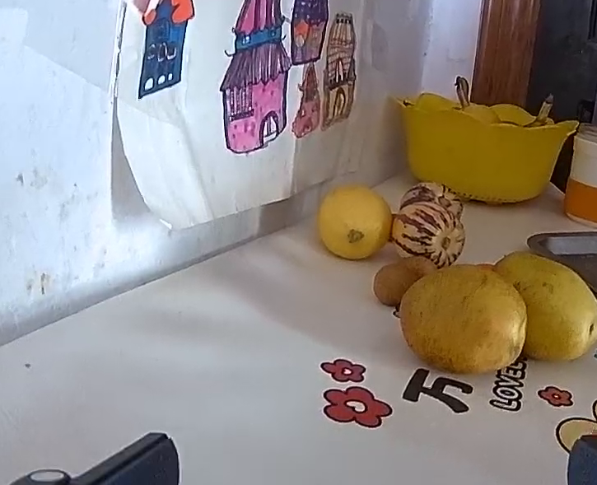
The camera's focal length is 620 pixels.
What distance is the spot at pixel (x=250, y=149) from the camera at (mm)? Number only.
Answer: 411
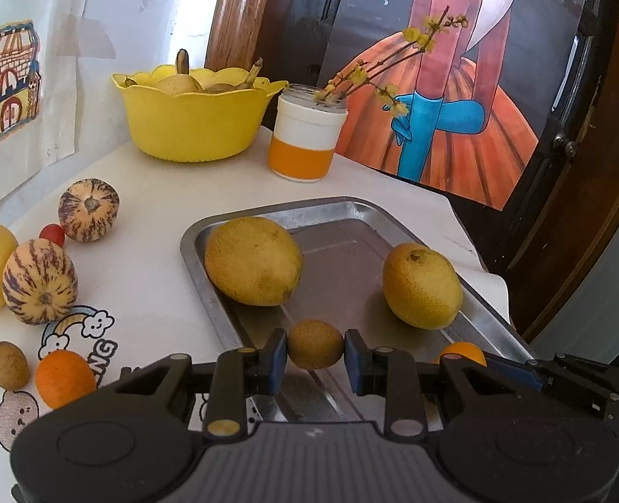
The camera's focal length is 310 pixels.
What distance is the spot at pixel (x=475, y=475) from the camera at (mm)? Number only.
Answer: 40
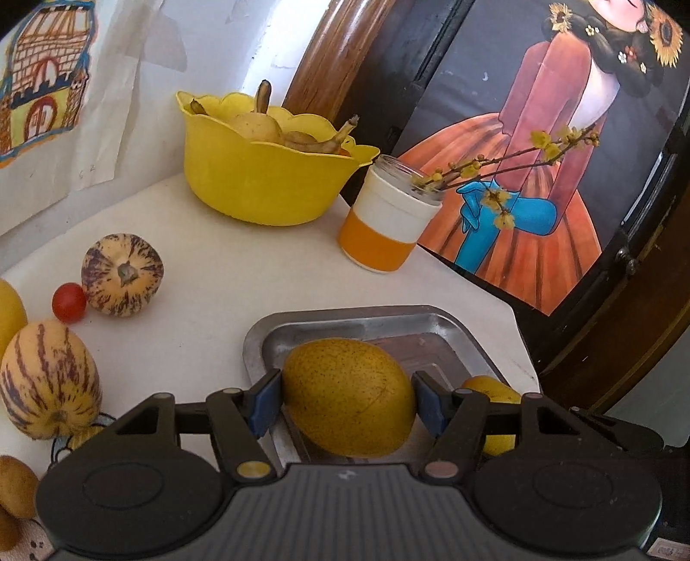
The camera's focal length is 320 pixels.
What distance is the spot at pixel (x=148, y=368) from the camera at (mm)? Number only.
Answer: 150
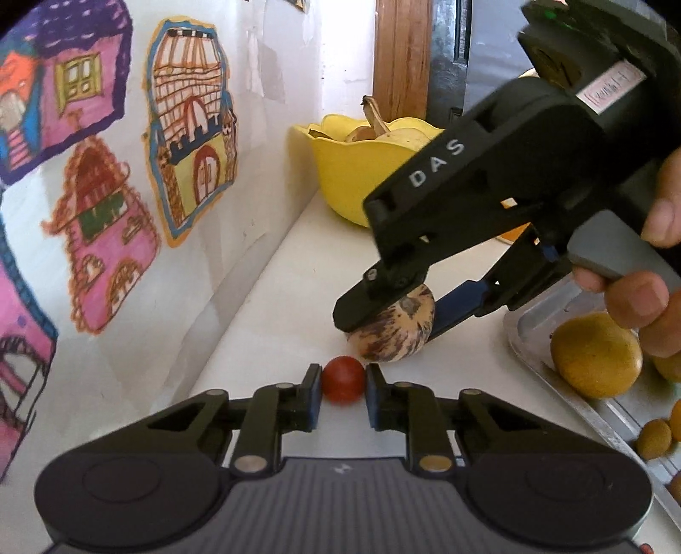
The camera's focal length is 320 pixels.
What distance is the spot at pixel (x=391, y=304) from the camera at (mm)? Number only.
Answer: 146
